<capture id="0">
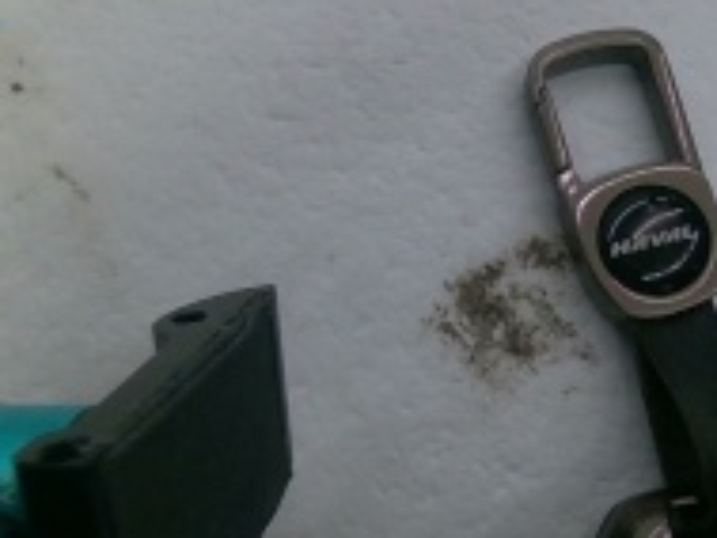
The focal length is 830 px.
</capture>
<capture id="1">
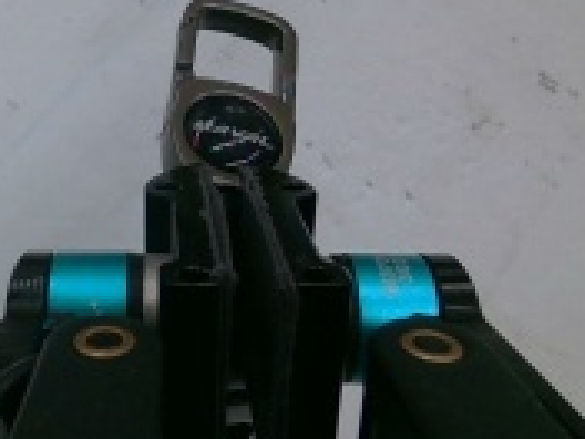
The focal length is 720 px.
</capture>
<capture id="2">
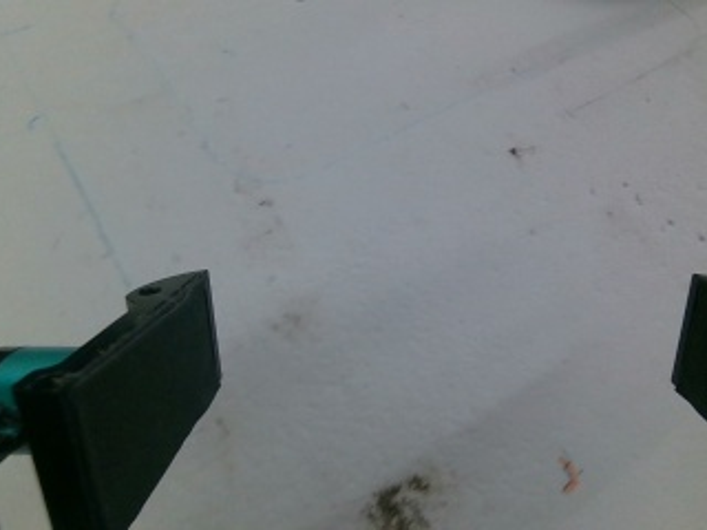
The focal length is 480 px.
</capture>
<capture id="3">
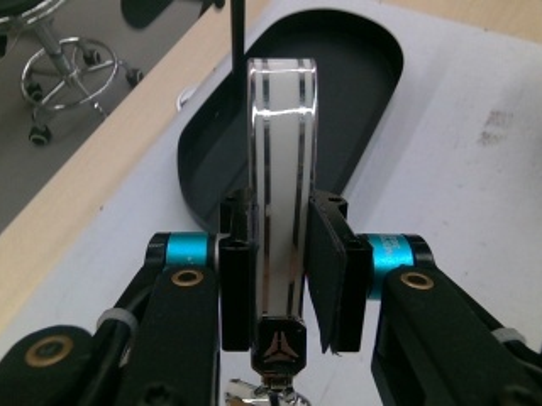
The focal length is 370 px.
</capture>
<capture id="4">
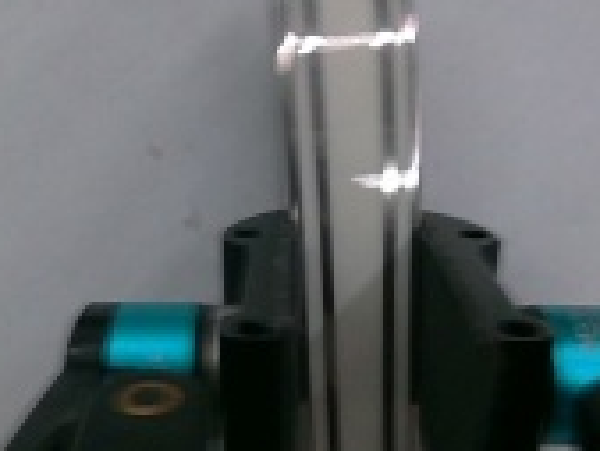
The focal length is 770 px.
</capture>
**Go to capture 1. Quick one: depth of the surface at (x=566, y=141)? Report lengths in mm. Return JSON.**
{"answer_mm": 286}

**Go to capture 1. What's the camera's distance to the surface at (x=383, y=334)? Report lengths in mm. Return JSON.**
{"answer_mm": 77}

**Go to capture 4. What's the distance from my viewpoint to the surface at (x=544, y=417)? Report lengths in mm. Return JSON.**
{"answer_mm": 76}

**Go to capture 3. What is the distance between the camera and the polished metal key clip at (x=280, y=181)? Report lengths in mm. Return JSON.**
{"answer_mm": 91}

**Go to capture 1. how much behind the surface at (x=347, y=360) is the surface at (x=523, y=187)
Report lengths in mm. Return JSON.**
{"answer_mm": 190}

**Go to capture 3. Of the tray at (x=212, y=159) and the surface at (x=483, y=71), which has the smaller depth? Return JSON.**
{"answer": "tray at (x=212, y=159)"}

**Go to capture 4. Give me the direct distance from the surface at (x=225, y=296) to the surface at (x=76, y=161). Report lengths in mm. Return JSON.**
{"answer_mm": 34}

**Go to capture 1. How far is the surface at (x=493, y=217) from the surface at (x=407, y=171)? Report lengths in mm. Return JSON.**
{"answer_mm": 33}

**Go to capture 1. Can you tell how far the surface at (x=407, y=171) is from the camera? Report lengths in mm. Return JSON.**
{"answer_mm": 270}

